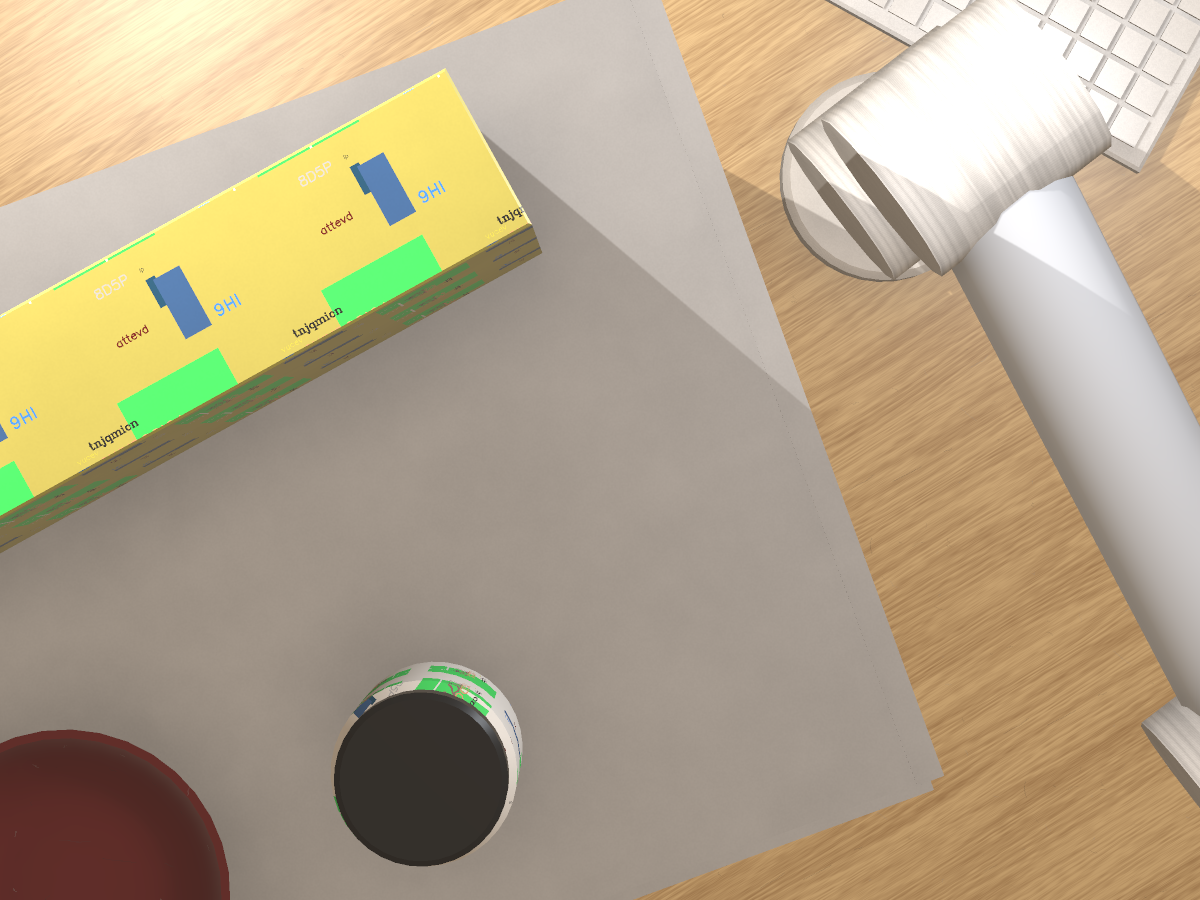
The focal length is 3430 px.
additional distance the spot at <1155, 119> beyond the jar at <427, 764> (feet): 2.4
the spot at <1097, 45> z distance from camera (feet): 6.0
nearer item, the spot at <1123, 37> vs the spot at <281, 329>: spot at <281, 329>
the spot at <1171, 107> camera depth (feet): 6.0
viewer distance to the spot at <1077, 18> (feet): 5.9
